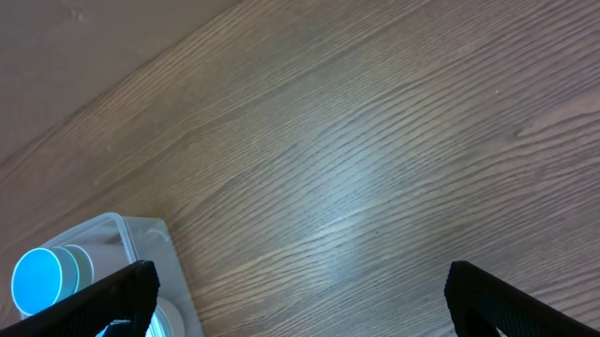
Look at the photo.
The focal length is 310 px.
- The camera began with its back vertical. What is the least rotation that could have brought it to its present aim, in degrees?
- 74 degrees
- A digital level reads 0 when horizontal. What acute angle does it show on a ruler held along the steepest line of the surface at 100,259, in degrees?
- 81 degrees
